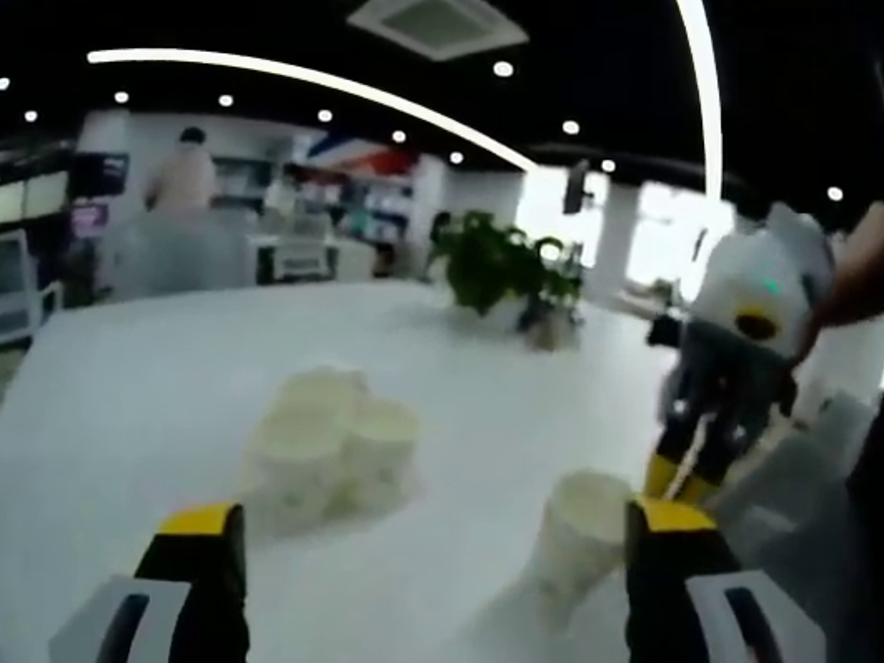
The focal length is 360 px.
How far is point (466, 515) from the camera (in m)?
0.304
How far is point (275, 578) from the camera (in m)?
0.204
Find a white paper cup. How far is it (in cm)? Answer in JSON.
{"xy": [380, 447], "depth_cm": 25.7}
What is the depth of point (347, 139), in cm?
497.4
